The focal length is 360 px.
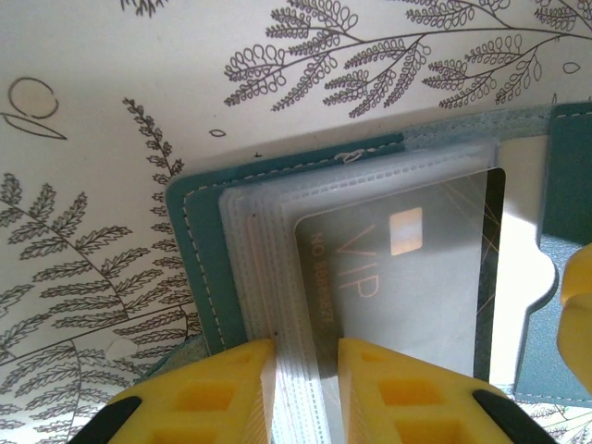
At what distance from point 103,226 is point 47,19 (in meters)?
0.04

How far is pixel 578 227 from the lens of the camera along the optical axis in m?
0.11

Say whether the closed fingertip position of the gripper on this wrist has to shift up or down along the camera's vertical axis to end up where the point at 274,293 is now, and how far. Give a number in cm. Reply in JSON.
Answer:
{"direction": "up", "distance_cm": 1.8}

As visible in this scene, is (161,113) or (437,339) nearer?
(161,113)

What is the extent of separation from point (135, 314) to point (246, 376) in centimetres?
3.4

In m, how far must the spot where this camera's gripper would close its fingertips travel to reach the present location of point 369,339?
0.02

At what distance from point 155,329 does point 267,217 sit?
41mm

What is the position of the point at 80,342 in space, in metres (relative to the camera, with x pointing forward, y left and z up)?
(0.084, 0.051, -0.028)

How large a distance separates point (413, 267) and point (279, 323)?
0.04m

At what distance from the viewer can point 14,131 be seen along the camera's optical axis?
6.6cm

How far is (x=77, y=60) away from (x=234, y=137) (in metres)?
0.03

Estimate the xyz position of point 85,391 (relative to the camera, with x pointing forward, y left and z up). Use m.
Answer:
(0.088, 0.053, -0.042)

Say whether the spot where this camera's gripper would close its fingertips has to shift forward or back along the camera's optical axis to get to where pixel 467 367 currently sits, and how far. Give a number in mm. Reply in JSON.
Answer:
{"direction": "forward", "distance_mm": 20}

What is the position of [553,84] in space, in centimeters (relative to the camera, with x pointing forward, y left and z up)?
(10.2, -7.3, 4.0)

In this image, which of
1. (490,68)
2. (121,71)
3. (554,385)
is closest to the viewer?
(121,71)

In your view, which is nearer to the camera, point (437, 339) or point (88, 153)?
point (88, 153)

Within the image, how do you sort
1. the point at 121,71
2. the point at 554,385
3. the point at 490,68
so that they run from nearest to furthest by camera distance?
the point at 121,71, the point at 490,68, the point at 554,385

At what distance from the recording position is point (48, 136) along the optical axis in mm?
68

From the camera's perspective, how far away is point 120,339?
0.09 metres

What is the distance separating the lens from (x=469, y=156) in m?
0.09

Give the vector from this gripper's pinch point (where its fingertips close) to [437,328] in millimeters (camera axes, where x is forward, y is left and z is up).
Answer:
(9, -38, 4)

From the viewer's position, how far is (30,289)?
7.6 centimetres

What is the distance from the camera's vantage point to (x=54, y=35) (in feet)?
0.21

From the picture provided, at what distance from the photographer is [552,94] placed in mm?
104

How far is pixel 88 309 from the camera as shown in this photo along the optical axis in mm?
82

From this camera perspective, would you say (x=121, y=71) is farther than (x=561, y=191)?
No

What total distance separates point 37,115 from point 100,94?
0.038 feet
